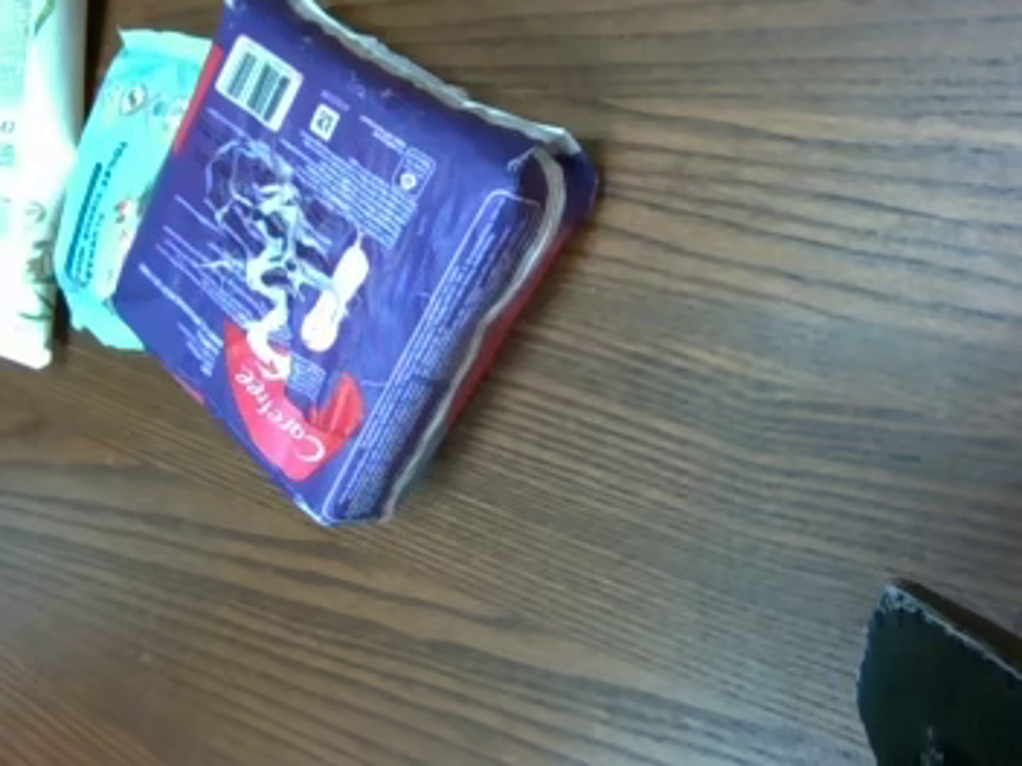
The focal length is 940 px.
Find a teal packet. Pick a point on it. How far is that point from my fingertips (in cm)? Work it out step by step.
Where the fingertips would meet: pixel (398, 630), depth ≈ 9.5 cm
Teal packet: pixel (155, 71), depth ≈ 36.7 cm
Ahead = object depth − fingertip depth = 36.7 − 9.5 = 27.2 cm
Right of the fingertips ≈ -9.5 cm
Down from the fingertips ≈ -11.9 cm
Straight-line distance = √(ahead² + right² + down²) = √(27.2² + (-9.5)² + (-11.9)²) = 31.2 cm
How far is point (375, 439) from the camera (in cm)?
26.2
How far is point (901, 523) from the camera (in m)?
0.237
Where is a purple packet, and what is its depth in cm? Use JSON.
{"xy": [367, 207], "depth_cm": 26.0}
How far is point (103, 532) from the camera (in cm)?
41.6
